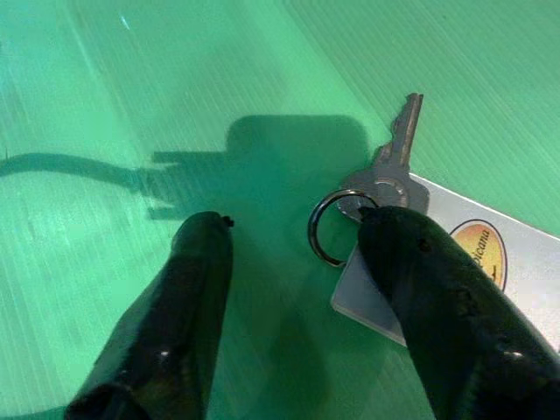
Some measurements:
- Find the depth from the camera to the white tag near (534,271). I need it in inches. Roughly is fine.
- 4 in.
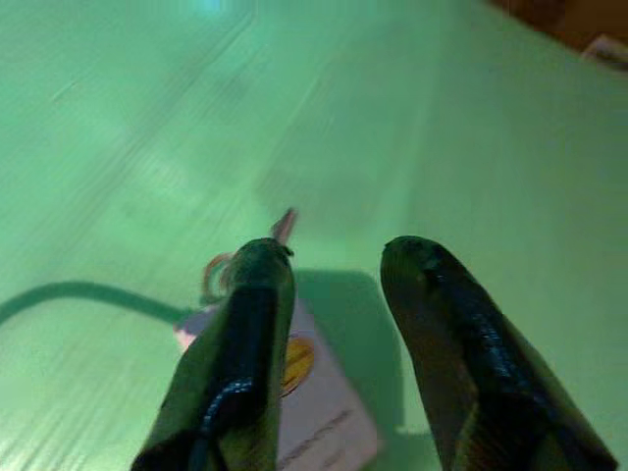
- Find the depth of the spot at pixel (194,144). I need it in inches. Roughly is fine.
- 7 in.
